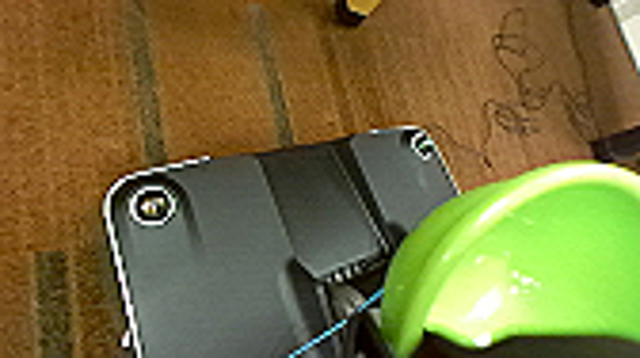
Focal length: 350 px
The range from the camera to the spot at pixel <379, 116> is 113 cm.
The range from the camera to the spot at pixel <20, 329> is 57 cm.
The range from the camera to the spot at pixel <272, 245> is 50 cm.
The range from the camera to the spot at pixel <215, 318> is 44 cm.
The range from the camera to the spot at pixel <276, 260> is 49 cm.
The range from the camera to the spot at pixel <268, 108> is 93 cm.
